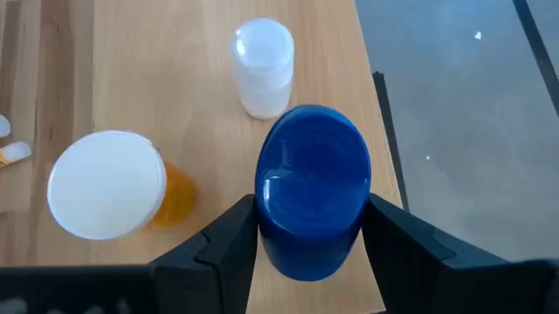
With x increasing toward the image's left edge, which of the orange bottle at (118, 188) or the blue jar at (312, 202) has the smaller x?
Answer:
The blue jar
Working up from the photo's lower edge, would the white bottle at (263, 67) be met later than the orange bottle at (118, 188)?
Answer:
Yes
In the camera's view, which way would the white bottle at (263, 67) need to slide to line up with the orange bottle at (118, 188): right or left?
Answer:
Left
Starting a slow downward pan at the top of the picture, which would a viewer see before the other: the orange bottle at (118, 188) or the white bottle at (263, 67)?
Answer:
The white bottle
